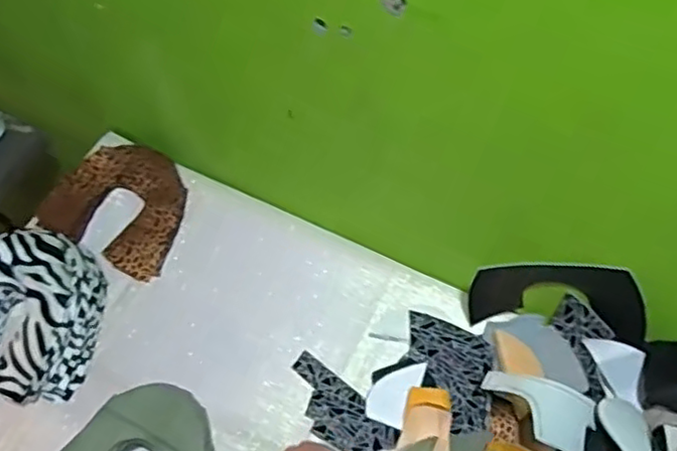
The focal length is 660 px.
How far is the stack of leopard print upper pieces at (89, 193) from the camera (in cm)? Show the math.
Opposite edges: (54, 185), (169, 252)
True size: about 16.4 cm
Size in the image = sqrt((169 - 54)^2 + (252 - 185)^2) = 133 px
Depth = focal length * true size / size in the image = 660 * 16.4 / 133 = 81.4 cm
